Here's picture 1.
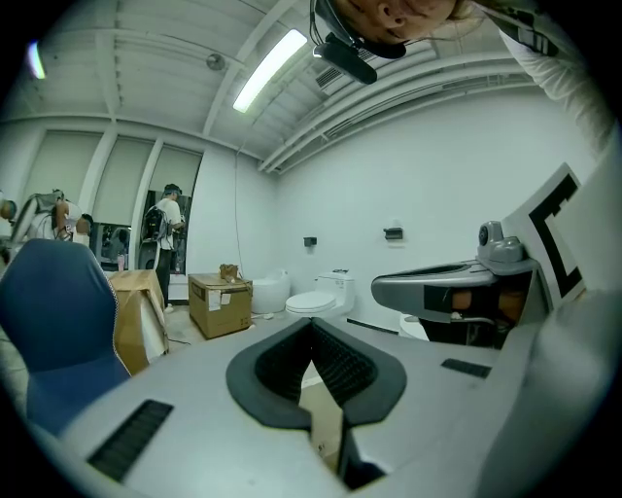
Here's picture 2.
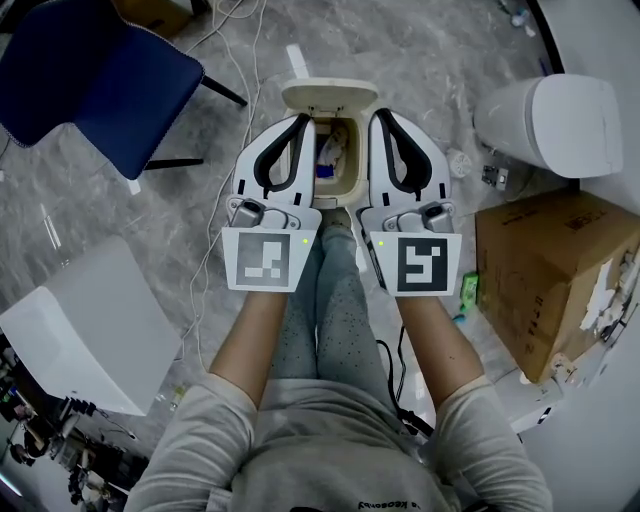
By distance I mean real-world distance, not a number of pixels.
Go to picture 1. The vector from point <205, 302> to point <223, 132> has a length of 9.2 ft.
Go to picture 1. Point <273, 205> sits 9.9 ft from the camera.
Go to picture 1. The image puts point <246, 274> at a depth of 8.5 ft.
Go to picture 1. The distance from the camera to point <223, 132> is 6.7 ft.
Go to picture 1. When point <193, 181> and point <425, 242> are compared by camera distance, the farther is point <193, 181>.
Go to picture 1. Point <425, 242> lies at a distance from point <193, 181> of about 11.3 ft.
